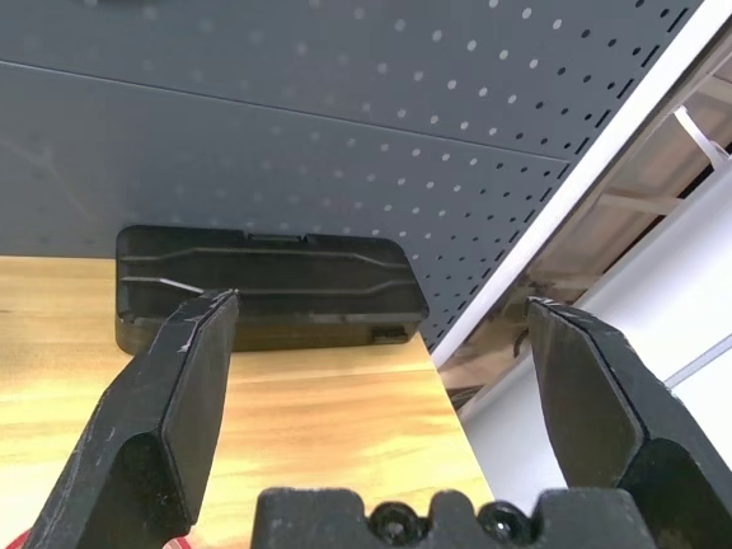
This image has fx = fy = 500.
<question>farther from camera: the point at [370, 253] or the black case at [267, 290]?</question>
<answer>The point at [370, 253]</answer>
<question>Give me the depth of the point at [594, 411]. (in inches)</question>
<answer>About 3.7 in</answer>
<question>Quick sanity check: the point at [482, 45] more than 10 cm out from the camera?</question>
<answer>Yep</answer>
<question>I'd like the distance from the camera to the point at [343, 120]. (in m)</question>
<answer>About 0.298 m</answer>
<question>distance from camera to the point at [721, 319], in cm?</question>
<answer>About 44.0 cm</answer>
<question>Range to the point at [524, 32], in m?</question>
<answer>About 0.299 m</answer>
